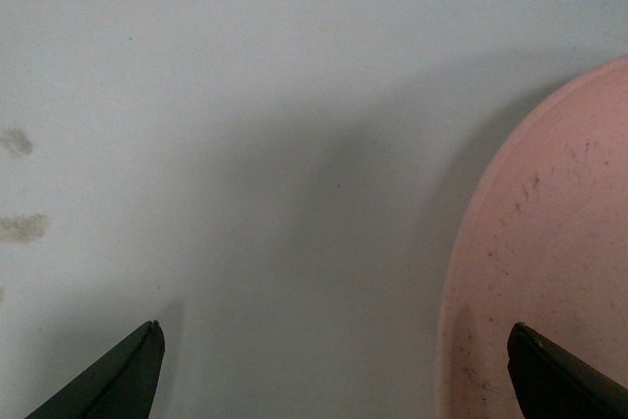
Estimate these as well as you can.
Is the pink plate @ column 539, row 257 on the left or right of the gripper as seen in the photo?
Right, that's it.
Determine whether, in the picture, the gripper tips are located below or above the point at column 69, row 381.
In the picture, the gripper tips are above the point at column 69, row 381.
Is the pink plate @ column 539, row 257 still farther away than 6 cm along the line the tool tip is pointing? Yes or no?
No.
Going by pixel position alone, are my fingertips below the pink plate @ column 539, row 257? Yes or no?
Yes.
